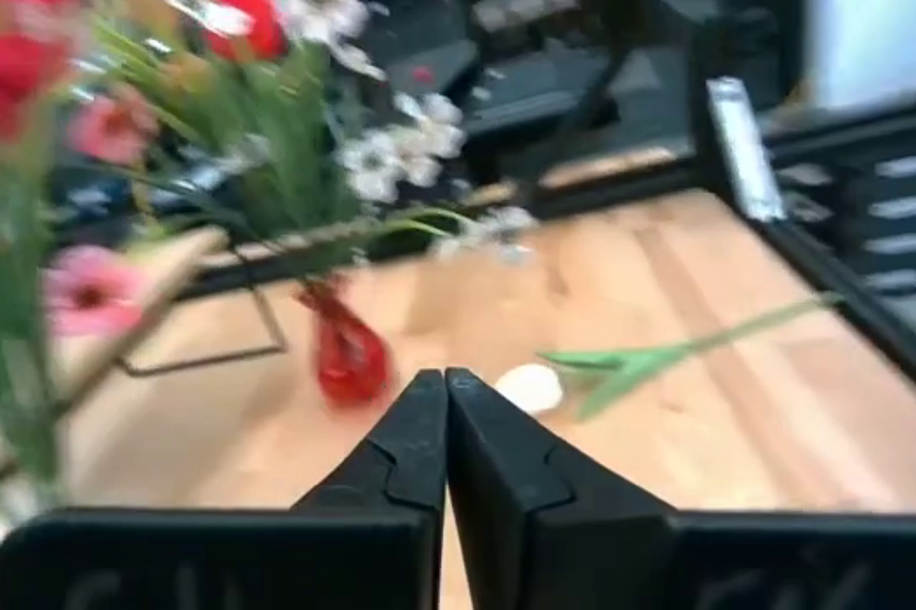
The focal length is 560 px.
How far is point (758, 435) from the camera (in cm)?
32.8
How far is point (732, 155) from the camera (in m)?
0.562
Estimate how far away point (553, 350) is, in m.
0.462
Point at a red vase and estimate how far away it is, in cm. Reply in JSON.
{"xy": [350, 351], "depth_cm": 46.4}
